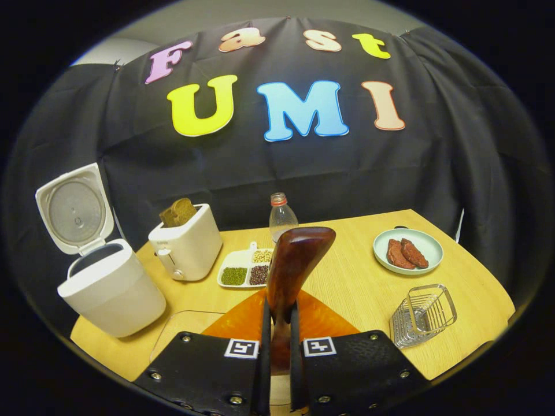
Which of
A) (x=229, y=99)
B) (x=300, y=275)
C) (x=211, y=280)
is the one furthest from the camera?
(x=229, y=99)

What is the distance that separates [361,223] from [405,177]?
0.361 meters

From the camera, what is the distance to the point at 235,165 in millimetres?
720

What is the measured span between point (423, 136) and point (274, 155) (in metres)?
0.717

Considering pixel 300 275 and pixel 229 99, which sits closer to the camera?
pixel 300 275

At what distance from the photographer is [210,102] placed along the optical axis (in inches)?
24.31

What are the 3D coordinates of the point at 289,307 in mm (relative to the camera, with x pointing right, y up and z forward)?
(8, -70, 100)

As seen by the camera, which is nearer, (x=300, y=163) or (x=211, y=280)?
(x=211, y=280)

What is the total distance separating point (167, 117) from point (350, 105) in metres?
0.785

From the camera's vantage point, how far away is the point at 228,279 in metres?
0.417

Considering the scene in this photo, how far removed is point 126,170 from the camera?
2.202 ft

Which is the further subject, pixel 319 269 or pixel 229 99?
pixel 229 99

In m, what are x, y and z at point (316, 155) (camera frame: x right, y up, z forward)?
(0.156, 0.238, 0.705)

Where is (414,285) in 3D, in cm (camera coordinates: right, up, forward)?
(30.2, -19.1, 28.8)

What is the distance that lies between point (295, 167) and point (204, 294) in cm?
59.6

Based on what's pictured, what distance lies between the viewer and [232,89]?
60.5 cm

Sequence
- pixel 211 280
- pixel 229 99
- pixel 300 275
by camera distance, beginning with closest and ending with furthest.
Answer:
pixel 300 275, pixel 211 280, pixel 229 99

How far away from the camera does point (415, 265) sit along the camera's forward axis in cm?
33.0

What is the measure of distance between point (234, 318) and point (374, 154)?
2.634ft

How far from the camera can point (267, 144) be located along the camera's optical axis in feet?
2.284

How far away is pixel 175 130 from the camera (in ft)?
2.108

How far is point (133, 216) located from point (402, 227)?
3.972 ft

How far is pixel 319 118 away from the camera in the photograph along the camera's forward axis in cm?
65.4
